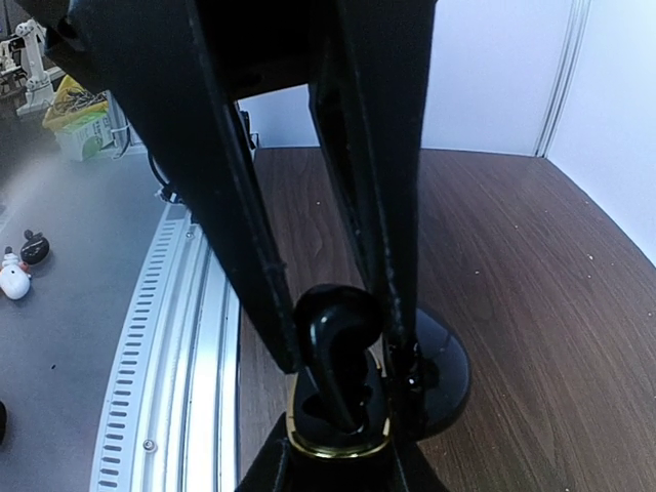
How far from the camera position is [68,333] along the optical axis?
0.971ft

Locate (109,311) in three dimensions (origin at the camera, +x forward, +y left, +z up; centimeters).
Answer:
(32.8, 25.0, -7.5)

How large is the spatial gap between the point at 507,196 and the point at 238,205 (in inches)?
24.81

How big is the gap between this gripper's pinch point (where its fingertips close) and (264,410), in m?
0.21

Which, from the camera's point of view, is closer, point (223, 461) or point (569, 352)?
point (223, 461)

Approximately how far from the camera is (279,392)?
0.28 meters

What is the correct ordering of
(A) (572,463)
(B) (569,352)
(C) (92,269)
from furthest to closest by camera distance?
(C) (92,269) > (B) (569,352) > (A) (572,463)

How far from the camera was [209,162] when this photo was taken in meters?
0.05

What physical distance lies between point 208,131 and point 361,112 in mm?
22

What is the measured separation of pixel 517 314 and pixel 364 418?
1.215ft

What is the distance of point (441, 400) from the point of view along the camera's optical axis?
6.1 cm

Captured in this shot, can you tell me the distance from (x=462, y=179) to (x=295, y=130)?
0.34 metres

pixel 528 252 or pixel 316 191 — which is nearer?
pixel 528 252

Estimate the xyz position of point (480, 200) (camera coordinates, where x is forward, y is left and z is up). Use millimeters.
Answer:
(557, -252, 74)

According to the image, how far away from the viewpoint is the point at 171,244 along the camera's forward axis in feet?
1.37

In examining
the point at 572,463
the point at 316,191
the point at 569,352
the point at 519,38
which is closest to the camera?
the point at 572,463

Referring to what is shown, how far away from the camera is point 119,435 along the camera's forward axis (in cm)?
22.8

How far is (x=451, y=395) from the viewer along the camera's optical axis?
6.2 centimetres

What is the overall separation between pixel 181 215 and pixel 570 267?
0.58 metres

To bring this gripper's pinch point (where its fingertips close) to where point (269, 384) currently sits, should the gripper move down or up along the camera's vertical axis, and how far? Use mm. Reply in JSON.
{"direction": "down", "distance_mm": 71}

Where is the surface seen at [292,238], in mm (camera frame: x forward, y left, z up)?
(447, 52, 7)

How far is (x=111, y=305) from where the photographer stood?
33.4cm

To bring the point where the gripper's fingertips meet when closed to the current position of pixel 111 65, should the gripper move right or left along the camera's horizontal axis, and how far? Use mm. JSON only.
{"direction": "left", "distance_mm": 33}

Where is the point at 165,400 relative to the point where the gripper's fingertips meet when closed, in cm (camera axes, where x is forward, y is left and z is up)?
(17.0, 15.0, -8.4)

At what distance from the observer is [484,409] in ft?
0.91

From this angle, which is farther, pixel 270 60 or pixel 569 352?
pixel 569 352

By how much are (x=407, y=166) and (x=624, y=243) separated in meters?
0.70
